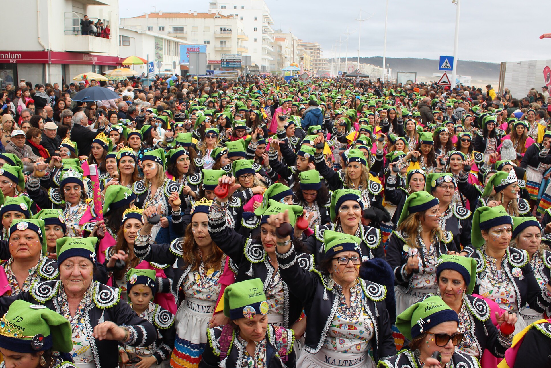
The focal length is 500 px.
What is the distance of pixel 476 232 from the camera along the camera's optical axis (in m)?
4.81

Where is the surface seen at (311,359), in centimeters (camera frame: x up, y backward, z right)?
(-133, -380, 27)

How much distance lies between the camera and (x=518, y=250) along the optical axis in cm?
448

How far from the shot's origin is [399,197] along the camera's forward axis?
23.3ft

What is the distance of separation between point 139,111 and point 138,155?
24.7 ft

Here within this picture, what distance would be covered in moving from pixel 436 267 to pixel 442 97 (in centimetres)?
2132

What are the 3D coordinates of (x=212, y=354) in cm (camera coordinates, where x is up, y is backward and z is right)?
(-115, -336, -43)

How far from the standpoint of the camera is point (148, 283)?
170 inches

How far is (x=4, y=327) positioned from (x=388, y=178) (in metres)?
5.51

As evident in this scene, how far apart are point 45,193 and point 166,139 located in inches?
149

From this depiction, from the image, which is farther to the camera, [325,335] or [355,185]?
[355,185]

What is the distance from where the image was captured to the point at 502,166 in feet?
23.9

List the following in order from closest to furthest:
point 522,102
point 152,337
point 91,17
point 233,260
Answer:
point 152,337, point 233,260, point 522,102, point 91,17

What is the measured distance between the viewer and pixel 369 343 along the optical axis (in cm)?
374

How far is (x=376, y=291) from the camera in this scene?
150 inches

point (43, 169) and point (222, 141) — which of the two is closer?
point (43, 169)

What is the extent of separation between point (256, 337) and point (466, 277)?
1.58 m

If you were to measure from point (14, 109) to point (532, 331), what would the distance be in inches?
645

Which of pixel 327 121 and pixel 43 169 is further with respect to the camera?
pixel 327 121

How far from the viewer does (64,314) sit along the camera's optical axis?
356 cm

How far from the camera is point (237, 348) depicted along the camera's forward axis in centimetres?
332

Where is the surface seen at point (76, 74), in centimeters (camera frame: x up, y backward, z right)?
(664, -3017, -1208)

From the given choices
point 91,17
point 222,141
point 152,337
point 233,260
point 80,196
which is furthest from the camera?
point 91,17
